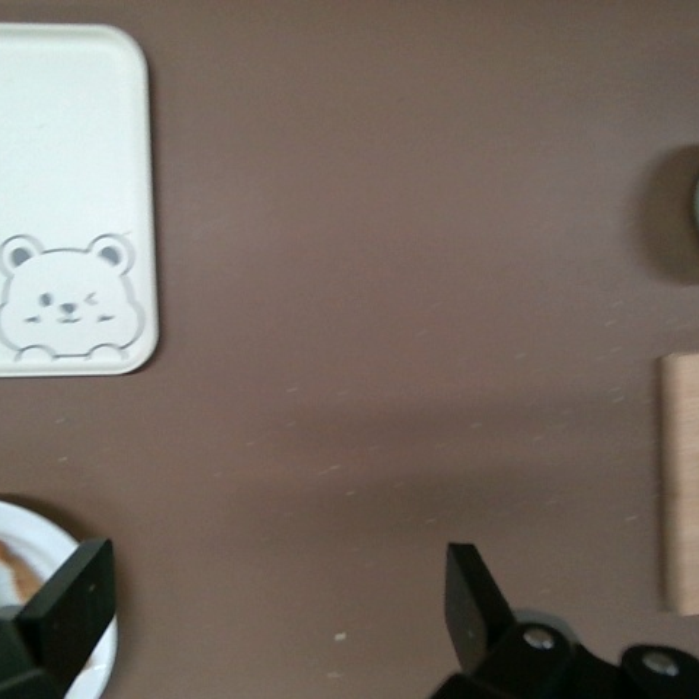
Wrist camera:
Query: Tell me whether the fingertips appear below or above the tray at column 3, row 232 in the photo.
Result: Below
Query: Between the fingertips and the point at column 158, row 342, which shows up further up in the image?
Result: The point at column 158, row 342
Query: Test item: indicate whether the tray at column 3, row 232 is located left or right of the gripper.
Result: Left
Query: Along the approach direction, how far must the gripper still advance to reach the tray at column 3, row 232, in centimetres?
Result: Approx. 29.9 centimetres
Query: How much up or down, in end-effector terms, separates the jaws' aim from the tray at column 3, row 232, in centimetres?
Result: 12.1 centimetres up
